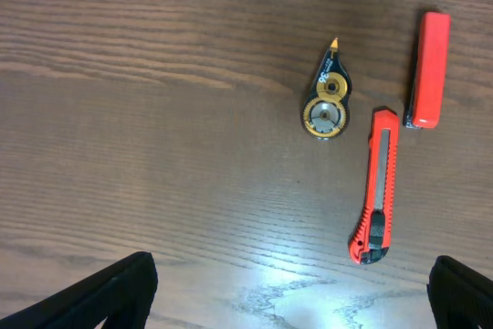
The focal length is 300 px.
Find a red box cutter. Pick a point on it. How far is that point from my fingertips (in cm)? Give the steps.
Where the fingertips would meet: at (288, 270), depth: about 9.5 cm
Red box cutter: at (371, 238), depth: about 28.2 cm
Forward = object depth - fingertip depth = 28.2 - 9.5 = 18.7 cm
Right of the fingertips: about 7.7 cm
Down from the fingertips: about 3.7 cm
Distance = sqrt(forward^2 + right^2 + down^2) = sqrt(18.7^2 + 7.7^2 + 3.7^2) = 20.6 cm
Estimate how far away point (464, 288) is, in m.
0.077
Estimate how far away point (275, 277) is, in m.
0.301
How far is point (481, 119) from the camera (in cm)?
28.4
